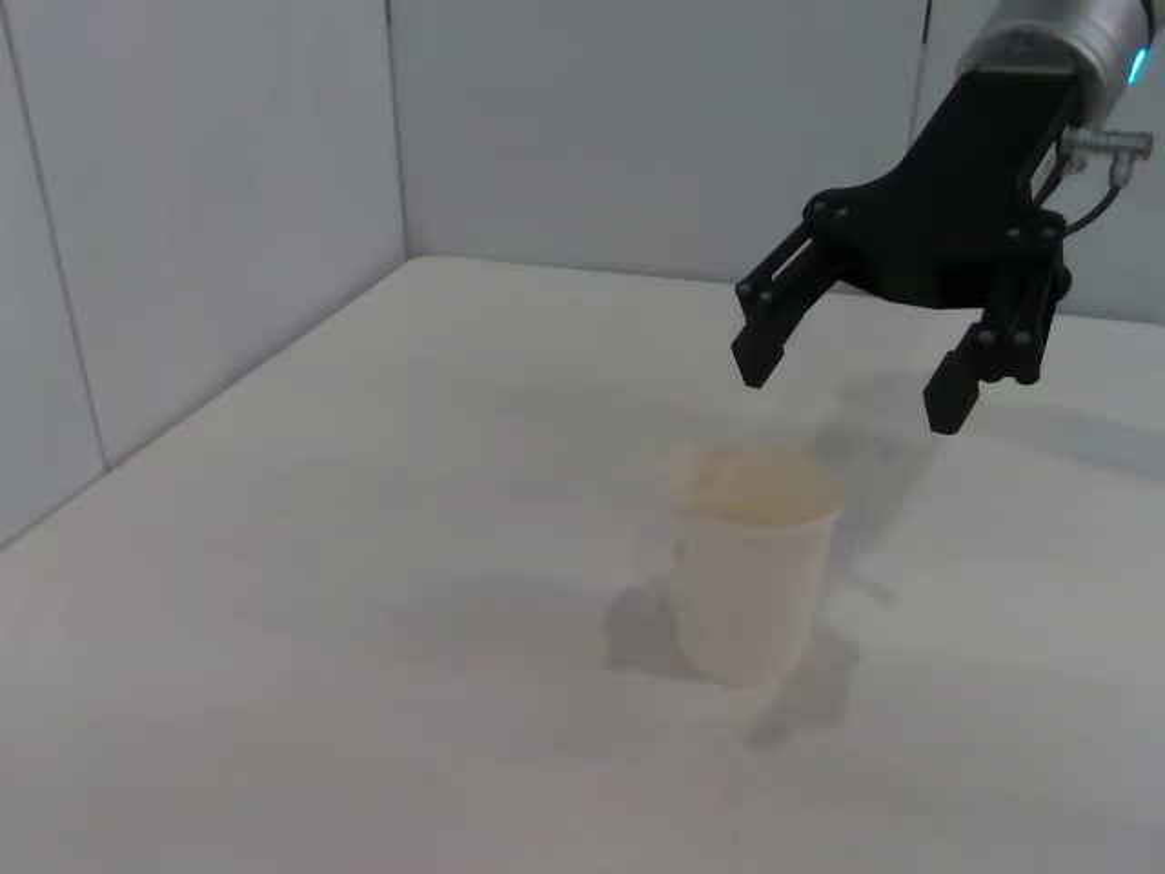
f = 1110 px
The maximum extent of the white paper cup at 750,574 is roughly 0.101 m.
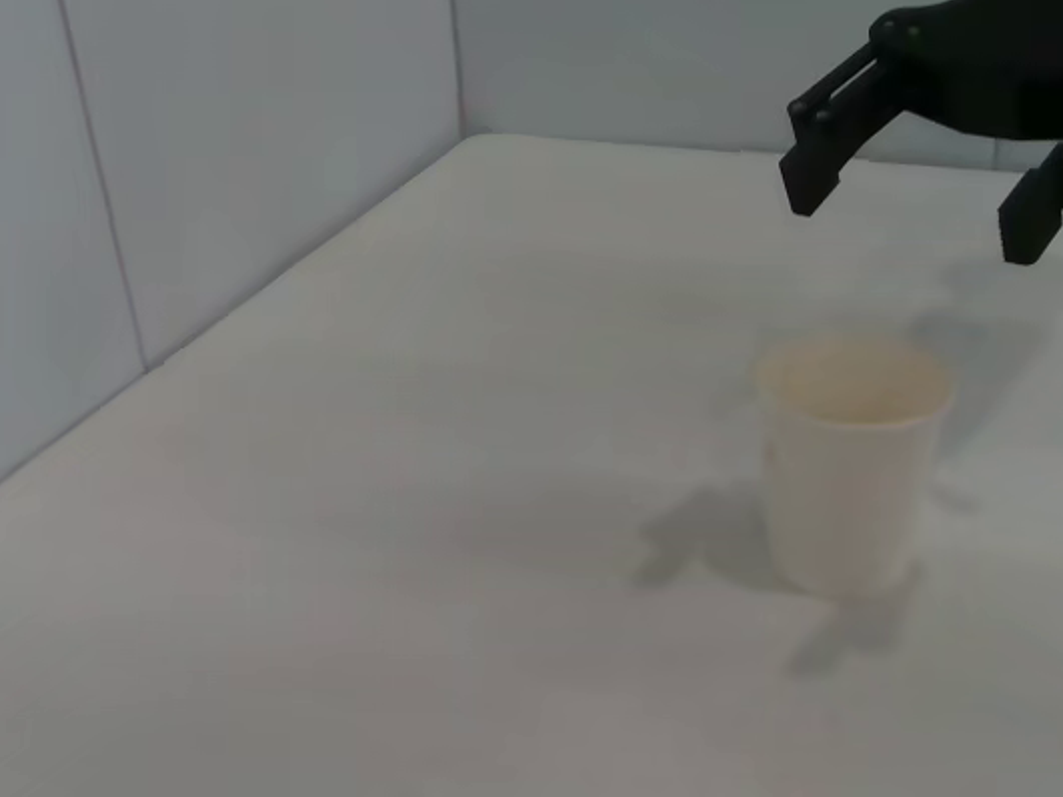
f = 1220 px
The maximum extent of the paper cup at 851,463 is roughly 0.099 m.
